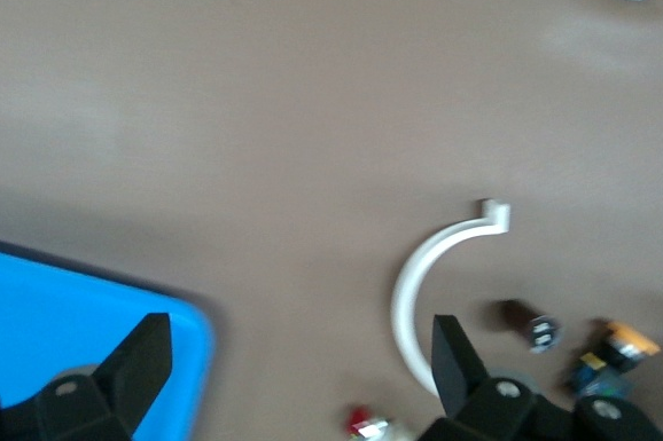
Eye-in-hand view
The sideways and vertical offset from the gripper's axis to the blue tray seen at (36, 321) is 23.9 cm to the left and 8.4 cm down.
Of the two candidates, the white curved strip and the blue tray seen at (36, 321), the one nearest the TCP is the white curved strip.
